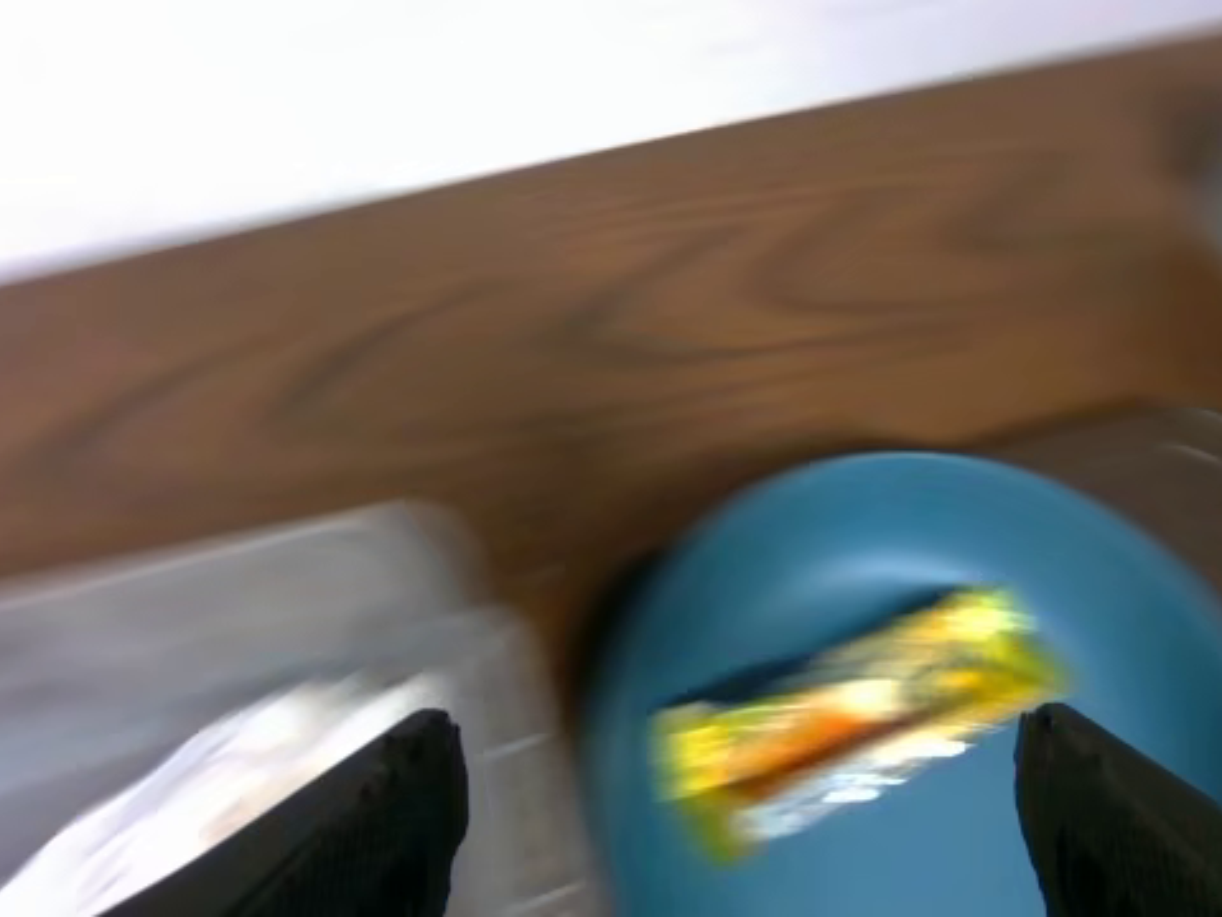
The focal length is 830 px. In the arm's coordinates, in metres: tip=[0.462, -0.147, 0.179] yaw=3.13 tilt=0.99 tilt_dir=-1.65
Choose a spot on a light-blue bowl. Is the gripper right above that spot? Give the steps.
Light-blue bowl: at (871, 531)
Where the gripper would land: (670, 862)
Error right in the image ≈ 0.065 m
Error up in the image ≈ 0.106 m
Image right, in the arm's axes = (cos(yaw), sin(yaw)) = (cos(3.13), sin(3.13)) = (-1.000, 0.012)
Image up, in the arm's axes = (-sin(yaw), cos(yaw)) = (-0.012, -1.000)
Move = error right × image right + error up × image up = 0.065 × (-1.000, 0.012) + 0.106 × (-0.012, -1.000) = (-0.066, -0.105) m
New position = tip + move = (0.462, -0.147) + (-0.066, -0.105) = (0.396, -0.252) m
Length of the move = √((-0.066)² + (-0.105)²) = 0.124 m
Lined up (within 0.02 m)? 0.124 ≥ 0.02, so no
